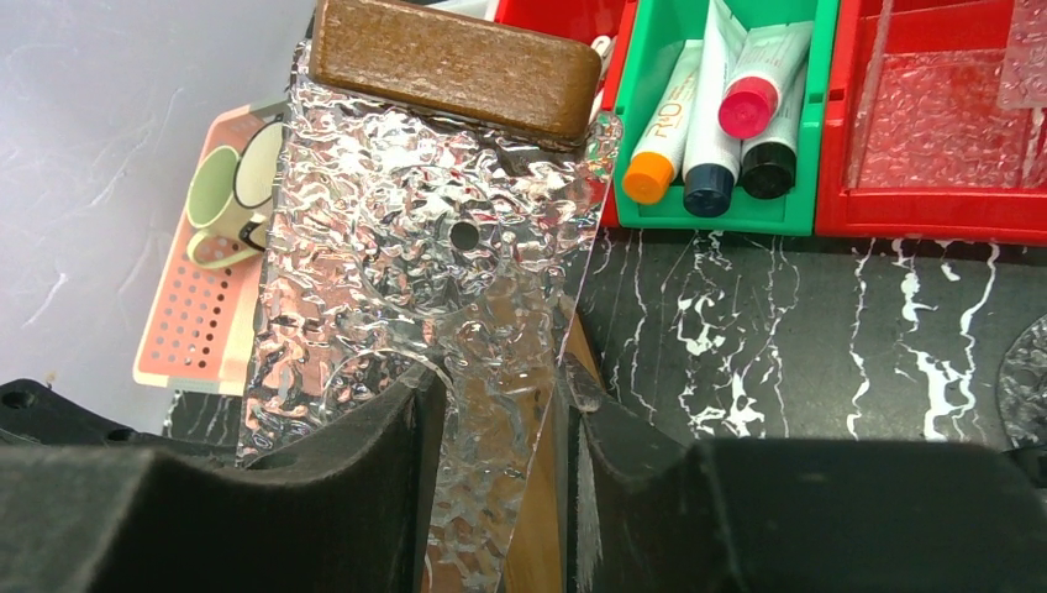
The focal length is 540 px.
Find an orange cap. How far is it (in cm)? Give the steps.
Pixel: (648, 178)
Edge pixels: (634, 200), (661, 155)
Apparent size = √((661 - 634)² + (200 - 155)²) = 52 px
Physical size ≈ 3.2 cm
Depth = focal length × physical size / apparent size = 540 × 3.2 / 52 = 33.2 cm
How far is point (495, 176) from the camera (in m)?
0.118
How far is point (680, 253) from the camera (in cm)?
37.5
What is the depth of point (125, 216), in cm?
56.4
